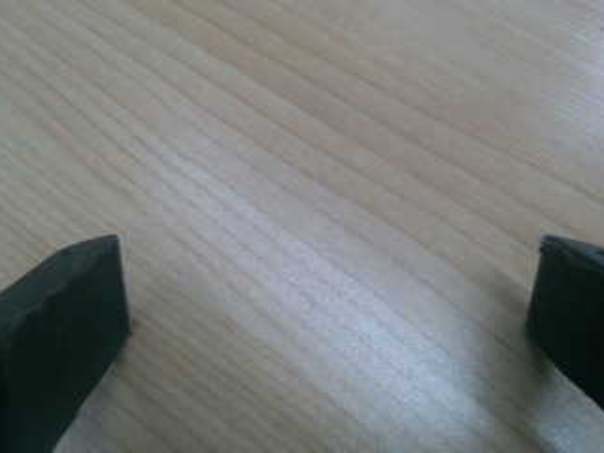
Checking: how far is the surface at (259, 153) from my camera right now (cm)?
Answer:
Around 11.9 cm
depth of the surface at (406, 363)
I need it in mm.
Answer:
Around 95 mm
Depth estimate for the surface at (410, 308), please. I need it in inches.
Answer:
Around 4.0 in
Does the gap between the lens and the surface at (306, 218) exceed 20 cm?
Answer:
Nope
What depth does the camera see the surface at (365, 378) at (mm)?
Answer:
Around 93 mm
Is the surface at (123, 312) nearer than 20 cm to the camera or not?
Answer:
Yep
